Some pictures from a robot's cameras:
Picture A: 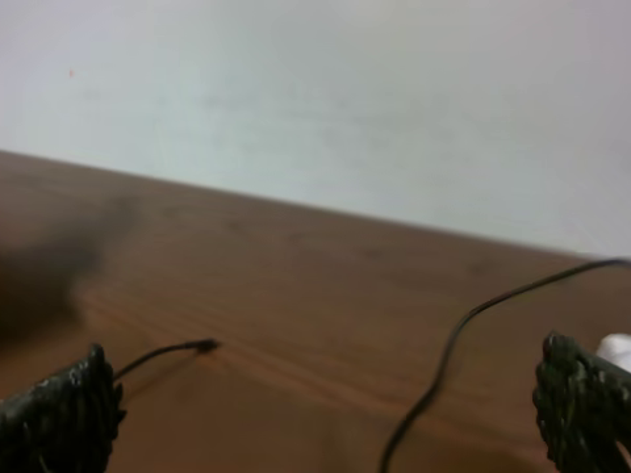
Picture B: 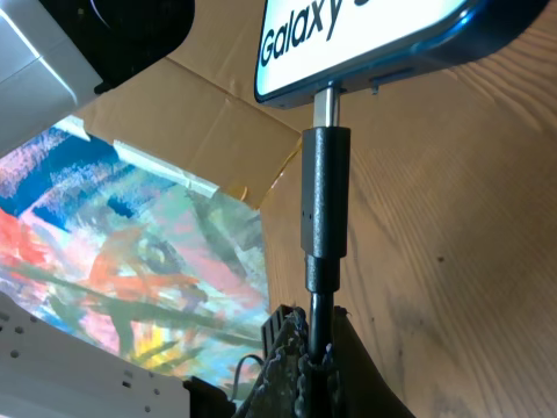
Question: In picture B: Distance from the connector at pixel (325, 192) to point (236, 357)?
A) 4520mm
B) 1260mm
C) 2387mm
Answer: B)

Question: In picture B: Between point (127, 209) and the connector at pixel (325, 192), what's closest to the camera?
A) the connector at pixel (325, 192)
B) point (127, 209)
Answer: A)

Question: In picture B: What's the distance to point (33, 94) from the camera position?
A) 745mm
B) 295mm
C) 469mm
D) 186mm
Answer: D)

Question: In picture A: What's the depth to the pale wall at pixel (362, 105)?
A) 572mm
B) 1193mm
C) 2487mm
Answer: A)

